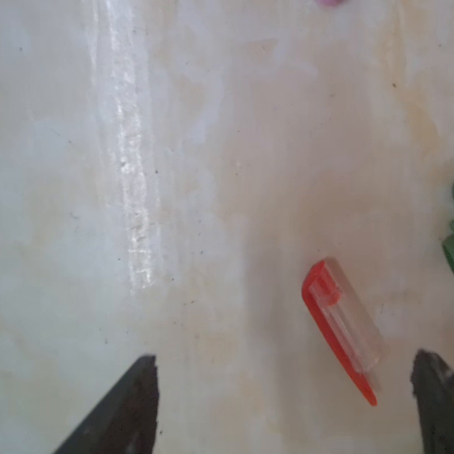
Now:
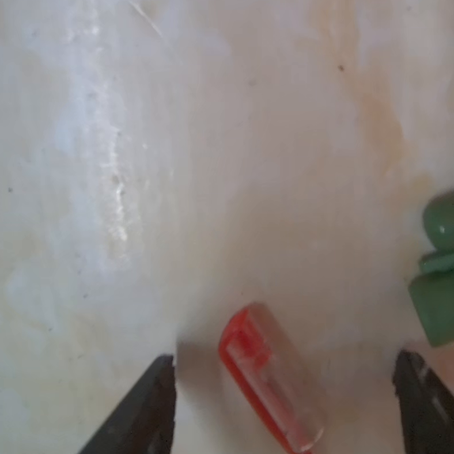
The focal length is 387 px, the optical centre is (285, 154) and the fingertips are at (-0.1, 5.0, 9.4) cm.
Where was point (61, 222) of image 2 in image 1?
[190, 196]
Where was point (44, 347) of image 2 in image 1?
[166, 294]
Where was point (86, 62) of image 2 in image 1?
[219, 81]
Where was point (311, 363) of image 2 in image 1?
[368, 306]
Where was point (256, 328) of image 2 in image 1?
[330, 274]
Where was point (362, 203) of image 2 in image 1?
[408, 180]
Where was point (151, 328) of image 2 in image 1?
[249, 278]
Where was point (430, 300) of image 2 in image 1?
out of view
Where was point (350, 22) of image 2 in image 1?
[400, 54]
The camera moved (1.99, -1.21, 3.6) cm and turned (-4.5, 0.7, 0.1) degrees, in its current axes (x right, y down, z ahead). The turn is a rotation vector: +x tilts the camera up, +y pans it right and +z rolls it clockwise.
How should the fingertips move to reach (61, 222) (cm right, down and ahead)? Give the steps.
In image 1: (190, 196)
Lens distortion: small
Corrected for the turn = (190, 196) rotated by (4.5, -0.7, -0.1) degrees = (186, 166)
Shift in x = 186 - 61 = 125 px
Pixels from centre = 186 - 285 = -99 px
Depth = (focal length × move right - pixels from centre × move ahead) / shift = (387 × 1.99 - (-99) × 3.6) / 125 = (770.13 - (-356.4)) / 125 = 1126.53 / 125 = 9.0 cm
Right of the camera = (x - centre x) × depth / focal length = (61 - 285) × 9.0 / 387 = -5.2 cm
Down from the camera = (y - centre y) × depth / focal length = (222 - 154) × 9.0 / 387 = 1.6 cm
Offset = (right, down, depth) - fingertips = (-5.2, 1.6, 9.0) - (-0.1, 5.0, 9.4) = (-5.1, -3.4, -0.4) cm
Between the fingers? no
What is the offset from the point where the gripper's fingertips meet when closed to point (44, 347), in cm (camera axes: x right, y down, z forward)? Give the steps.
In image 1: (166, 294)
Lens distortion: small
Corrected for the turn = (166, 294) rotated by (4.5, -0.7, -0.1) degrees = (164, 261)
Shift in x = 164 - 44 = 120 px
Pixels from centre = 164 - 285 = -121 px
Depth = (focal length × move right - pixels from centre × move ahead) / shift = (387 × 1.99 - (-121) × 3.6) / 120 = (770.13 - (-435.6)) / 120 = 1205.73 / 120 = 10.0 cm
Right of the camera ≈ -6.2 cm
Down from the camera ≈ 4.7 cm
Offset = (right, down, depth) - fingertips = (-6.2, 4.7, 10.0) - (-0.1, 5.0, 9.4) = (-6.1, -0.3, 0.6) cm
Between the fingers? no
